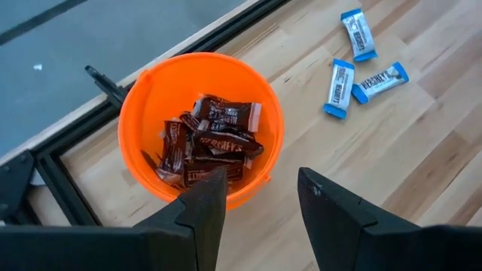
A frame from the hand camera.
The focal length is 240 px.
How far am I from the candy bar @ [392, 77], measured at the fingertips? Reply in plain English. Distance is 35.1 cm.
How far must I translate sideways so my jaws align with the orange cup? Reply in plain English. Something like 6.2 cm to the left.
How far does the TCP still need to travel forward to reach the level of the orange cup? Reply in plain English. The orange cup is 16.9 cm ahead.
